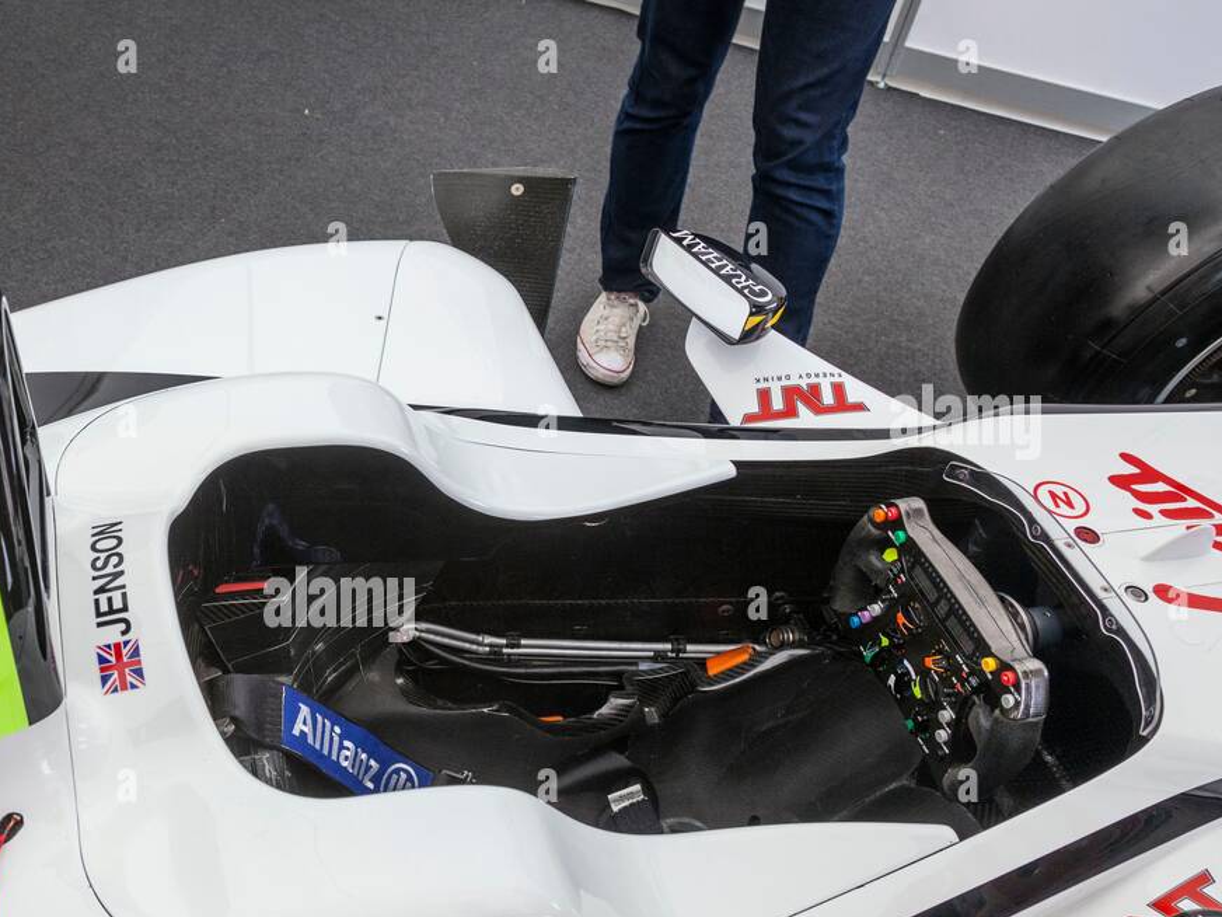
Measured from the camera, the mirror housing @ (715, 285) is 2.0 metres away.
